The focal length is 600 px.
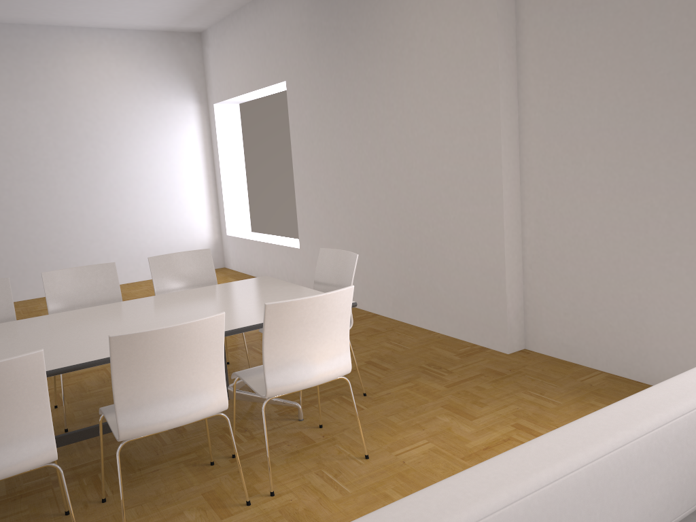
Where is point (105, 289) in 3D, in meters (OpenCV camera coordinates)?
(-1.69, 0.28, 4.20)

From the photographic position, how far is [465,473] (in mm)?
1282

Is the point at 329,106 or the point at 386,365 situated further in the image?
the point at 329,106

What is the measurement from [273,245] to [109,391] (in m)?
3.65

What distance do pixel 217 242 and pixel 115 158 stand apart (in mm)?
1922

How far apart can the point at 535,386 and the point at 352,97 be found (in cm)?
323

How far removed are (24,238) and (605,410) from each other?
797cm

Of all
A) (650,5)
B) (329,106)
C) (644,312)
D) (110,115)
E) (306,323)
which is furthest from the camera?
(110,115)

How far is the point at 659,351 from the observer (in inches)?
145

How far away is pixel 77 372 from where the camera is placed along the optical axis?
15.8 feet

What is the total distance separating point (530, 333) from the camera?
14.9 ft

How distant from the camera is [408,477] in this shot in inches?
114

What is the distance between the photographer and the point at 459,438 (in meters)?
3.25

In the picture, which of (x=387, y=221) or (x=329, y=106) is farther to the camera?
(x=329, y=106)

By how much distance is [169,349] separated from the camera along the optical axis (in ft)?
8.06

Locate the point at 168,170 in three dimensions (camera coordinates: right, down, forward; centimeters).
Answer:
(-261, -113, 875)

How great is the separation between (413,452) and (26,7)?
6693 millimetres

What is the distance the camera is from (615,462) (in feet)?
4.43

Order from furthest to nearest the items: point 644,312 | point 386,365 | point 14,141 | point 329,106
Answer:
point 14,141 → point 329,106 → point 386,365 → point 644,312

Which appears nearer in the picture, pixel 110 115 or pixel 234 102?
pixel 110 115

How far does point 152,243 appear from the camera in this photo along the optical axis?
343 inches

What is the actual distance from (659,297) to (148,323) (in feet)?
9.83

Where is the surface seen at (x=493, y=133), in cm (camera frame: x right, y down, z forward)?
(105, -83, 434)
